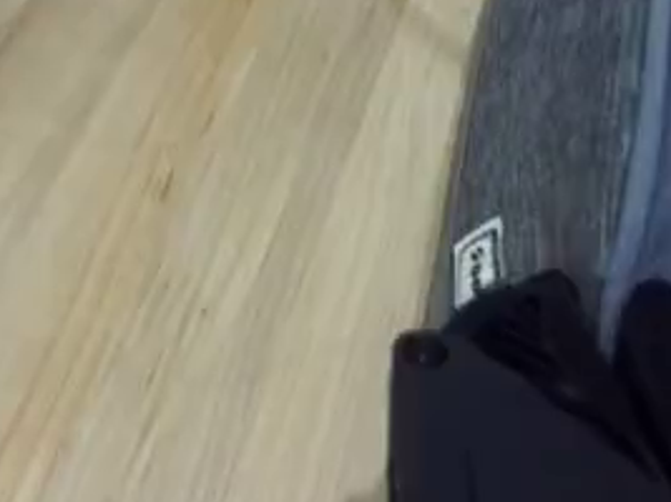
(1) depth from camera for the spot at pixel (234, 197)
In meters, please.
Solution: 0.306
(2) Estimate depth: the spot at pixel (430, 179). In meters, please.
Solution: 0.309
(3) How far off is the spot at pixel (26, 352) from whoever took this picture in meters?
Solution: 0.278
